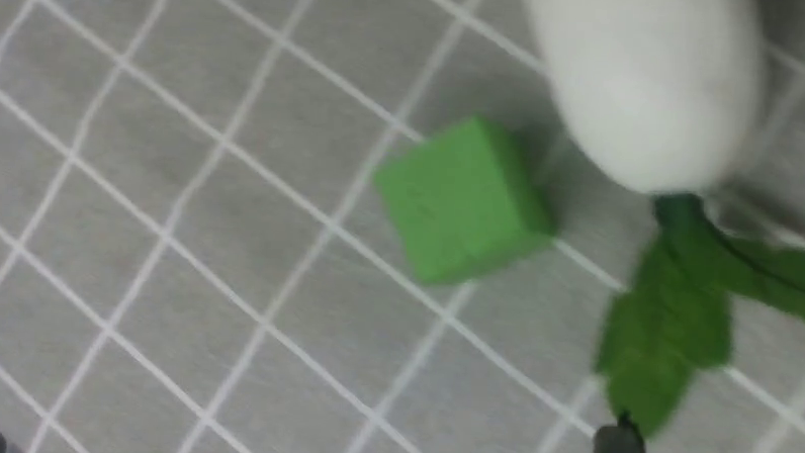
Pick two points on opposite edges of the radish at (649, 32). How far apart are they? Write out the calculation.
Actual span ≈ 5.4 cm
Opposite edges: (542, 52), (756, 14)
Span in the image = sqrt((756 - 542)^2 + (52 - 14)^2) = 217 px
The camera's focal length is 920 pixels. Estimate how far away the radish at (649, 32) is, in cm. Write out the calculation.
Distance = focal length * actual span / span in the image = 920 * 5.4 / 217 = 22.9 cm
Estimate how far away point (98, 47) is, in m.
0.327
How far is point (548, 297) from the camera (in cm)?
27.6
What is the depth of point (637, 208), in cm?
26.8
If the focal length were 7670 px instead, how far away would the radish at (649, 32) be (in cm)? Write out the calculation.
Distance = focal length * actual span / span in the image = 7670 * 5.4 / 217 = 190.9 cm
